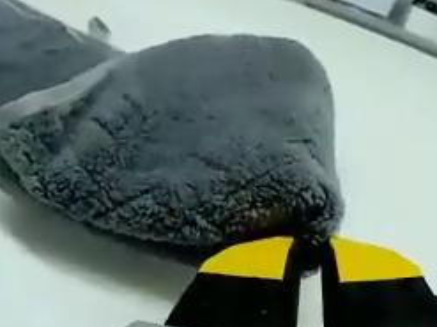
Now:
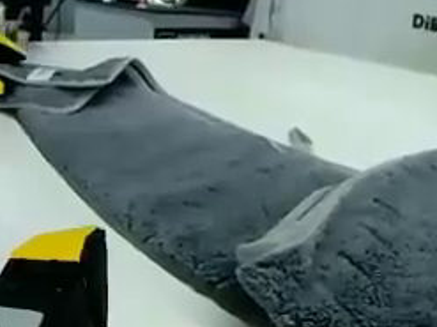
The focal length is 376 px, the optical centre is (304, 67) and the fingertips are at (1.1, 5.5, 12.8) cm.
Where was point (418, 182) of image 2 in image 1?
[185, 58]
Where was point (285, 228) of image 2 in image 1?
[44, 93]
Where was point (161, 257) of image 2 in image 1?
out of view
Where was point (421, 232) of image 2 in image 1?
[178, 102]
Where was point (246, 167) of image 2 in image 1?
[37, 48]
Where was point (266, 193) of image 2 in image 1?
[50, 73]
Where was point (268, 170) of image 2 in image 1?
[56, 52]
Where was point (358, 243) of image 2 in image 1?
[109, 106]
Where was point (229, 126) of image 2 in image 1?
[33, 12]
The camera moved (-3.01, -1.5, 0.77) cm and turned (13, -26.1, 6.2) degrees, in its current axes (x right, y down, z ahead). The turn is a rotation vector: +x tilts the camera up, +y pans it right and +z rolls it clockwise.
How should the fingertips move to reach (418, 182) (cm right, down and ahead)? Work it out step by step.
In image 1: (185, 58)
Lens distortion: too large to triangulate
Estimated depth ≈ 18.9 cm
Right of the camera ≈ 6.1 cm
Down from the camera ≈ 6.2 cm
From the fingertips = (right, down, depth) - fingertips = (6.1, 6.2, 18.9) - (1.1, 5.5, 12.8) = (5.0, 0.7, 6.1) cm
Between the fingers? no
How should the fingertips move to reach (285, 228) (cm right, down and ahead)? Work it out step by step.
In image 1: (44, 93)
Lens distortion: too large to triangulate
Estimated depth ≈ 15.8 cm
Right of the camera ≈ -0.9 cm
Down from the camera ≈ 7.2 cm
From the fingertips = (right, down, depth) - fingertips = (-0.9, 7.2, 15.8) - (1.1, 5.5, 12.8) = (-2.0, 1.7, 3.0) cm
Between the fingers? no
